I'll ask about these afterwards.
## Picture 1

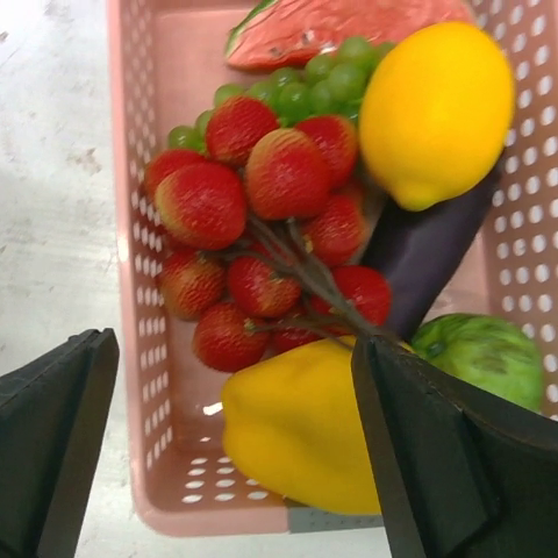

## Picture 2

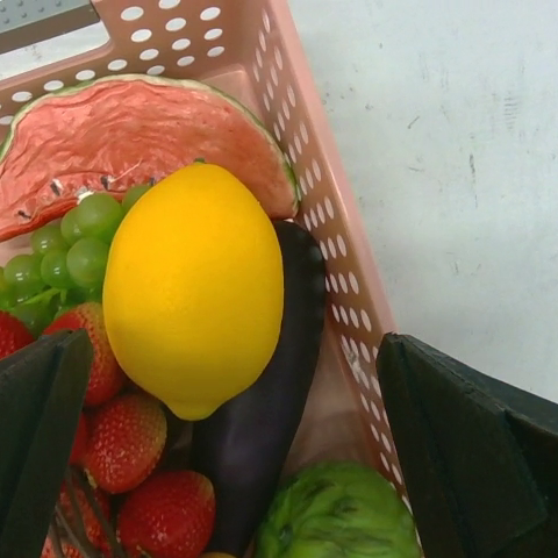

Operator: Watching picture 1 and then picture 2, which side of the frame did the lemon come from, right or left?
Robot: right
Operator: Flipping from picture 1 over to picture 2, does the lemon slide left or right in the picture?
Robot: left
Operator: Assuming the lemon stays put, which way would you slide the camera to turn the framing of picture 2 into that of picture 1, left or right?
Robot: left
